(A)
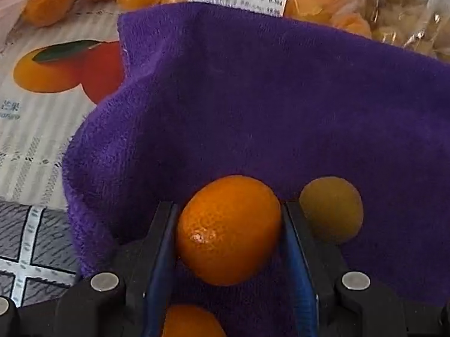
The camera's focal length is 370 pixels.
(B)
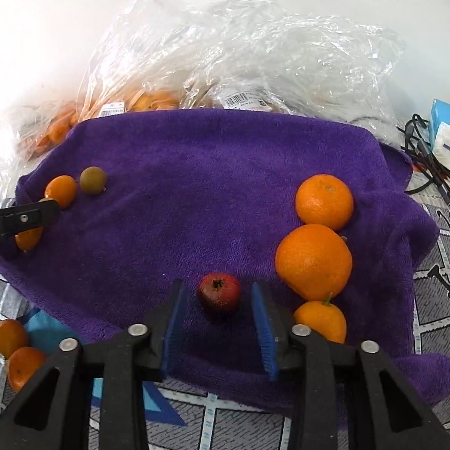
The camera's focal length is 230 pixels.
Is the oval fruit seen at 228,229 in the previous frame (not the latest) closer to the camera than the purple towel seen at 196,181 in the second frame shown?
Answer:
Yes.
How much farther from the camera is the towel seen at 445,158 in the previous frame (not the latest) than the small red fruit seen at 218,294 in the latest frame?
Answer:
6.2 centimeters.
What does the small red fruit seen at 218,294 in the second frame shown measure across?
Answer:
2.3 centimeters.
